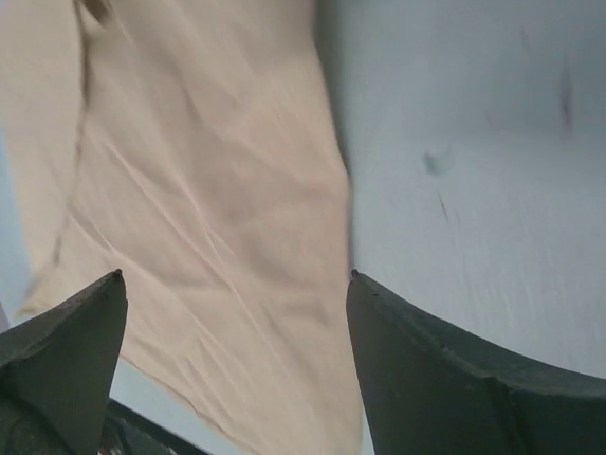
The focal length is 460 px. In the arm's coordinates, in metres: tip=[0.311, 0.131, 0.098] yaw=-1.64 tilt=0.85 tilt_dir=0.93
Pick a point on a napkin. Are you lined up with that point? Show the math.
Napkin: at (212, 185)
Where the gripper would land if lowered vertically: (369, 201)
Gap right in the picture ≈ -0.102 m
Gap up in the picture ≈ -0.020 m (measured parallel to the ground, though from here the point appears above the landing spot)
Picture right, in the arm's axes = (cos(yaw), sin(yaw)) = (cos(-1.64), sin(-1.64)) = (-0.069, -0.998)
Picture up, in the arm's axes = (-sin(yaw), cos(yaw)) = (0.998, -0.069)
Move = gap right · picture right + gap up · picture up = -0.102 · (-0.069, -0.998) + (-0.020) · (0.998, -0.069) = (-0.013, 0.103) m
Target = tip + move = (0.311, 0.131) + (-0.013, 0.103) = (0.298, 0.234) m
Length of the move = √((-0.013)² + 0.103²) = 0.104 m
Lined up (within 0.02 m)? 0.104 ≥ 0.02, so no
